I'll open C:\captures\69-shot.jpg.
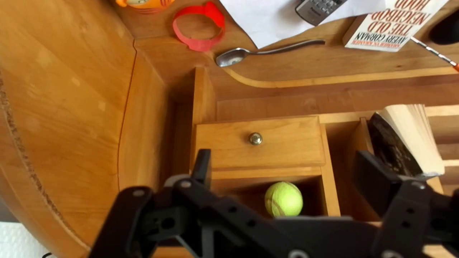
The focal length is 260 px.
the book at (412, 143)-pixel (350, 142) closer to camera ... The book at (412, 143)
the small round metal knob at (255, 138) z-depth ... 40 centimeters
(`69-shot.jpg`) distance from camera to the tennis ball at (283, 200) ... 41 centimeters
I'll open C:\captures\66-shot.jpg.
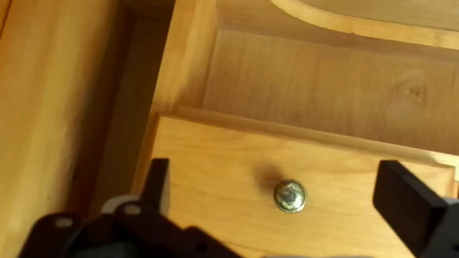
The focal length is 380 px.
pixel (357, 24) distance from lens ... 39 centimeters
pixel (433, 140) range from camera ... 42 centimeters
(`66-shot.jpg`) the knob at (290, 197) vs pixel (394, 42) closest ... The knob at (290, 197)
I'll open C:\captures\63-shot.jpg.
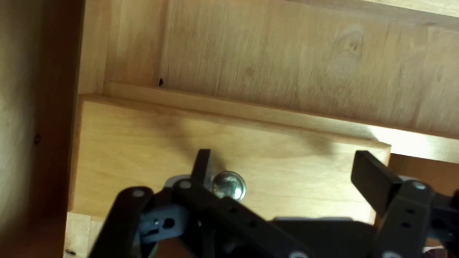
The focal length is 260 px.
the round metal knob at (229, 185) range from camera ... 16 centimeters
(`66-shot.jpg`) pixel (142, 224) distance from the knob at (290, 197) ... 15 centimeters
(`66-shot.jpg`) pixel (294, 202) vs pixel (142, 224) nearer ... Pixel (142, 224)
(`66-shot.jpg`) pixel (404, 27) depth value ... 39 centimeters
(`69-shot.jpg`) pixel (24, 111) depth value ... 25 centimeters
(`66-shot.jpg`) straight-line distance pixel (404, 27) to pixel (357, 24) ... 4 centimeters
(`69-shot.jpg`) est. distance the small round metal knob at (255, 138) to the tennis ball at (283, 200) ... 10 centimeters
